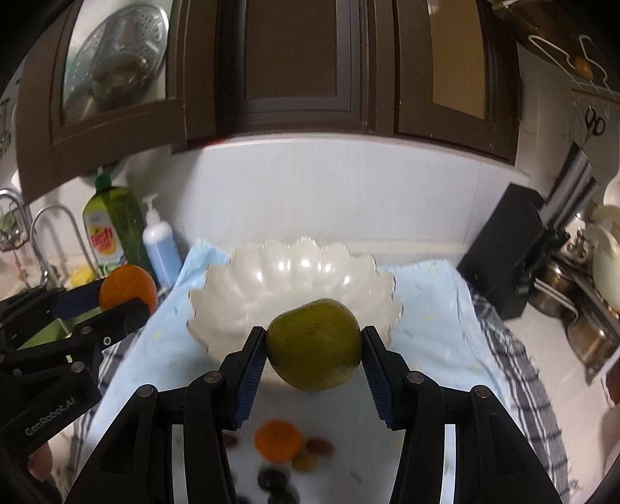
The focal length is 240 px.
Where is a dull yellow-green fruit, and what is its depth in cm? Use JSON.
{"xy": [313, 342], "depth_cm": 9.5}
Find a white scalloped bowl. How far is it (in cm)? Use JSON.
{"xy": [266, 280], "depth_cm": 40.5}
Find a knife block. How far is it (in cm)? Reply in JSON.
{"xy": [513, 240], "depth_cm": 28.1}
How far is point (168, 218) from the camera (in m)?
0.40
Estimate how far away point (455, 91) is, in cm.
33.6
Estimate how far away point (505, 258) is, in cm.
30.5
